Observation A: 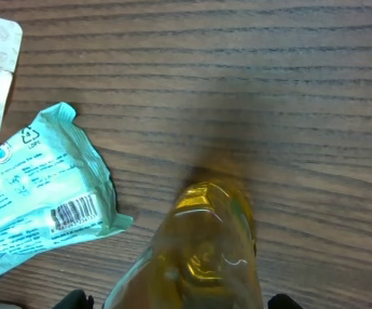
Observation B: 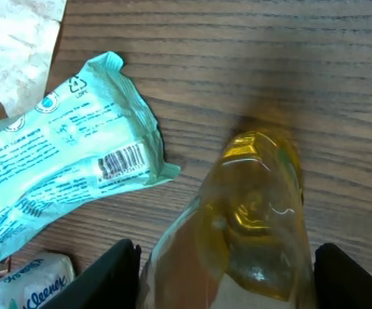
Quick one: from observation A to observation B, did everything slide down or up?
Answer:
up
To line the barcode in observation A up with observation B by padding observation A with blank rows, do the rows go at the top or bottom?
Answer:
bottom
